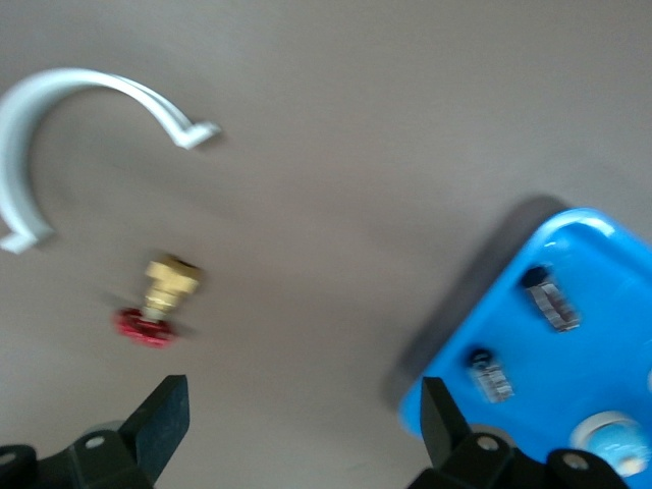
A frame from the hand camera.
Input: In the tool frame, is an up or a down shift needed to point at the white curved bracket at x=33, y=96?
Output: up
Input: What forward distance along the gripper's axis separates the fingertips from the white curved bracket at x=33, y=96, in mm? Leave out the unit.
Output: 139
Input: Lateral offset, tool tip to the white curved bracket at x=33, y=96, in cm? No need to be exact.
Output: left: 21
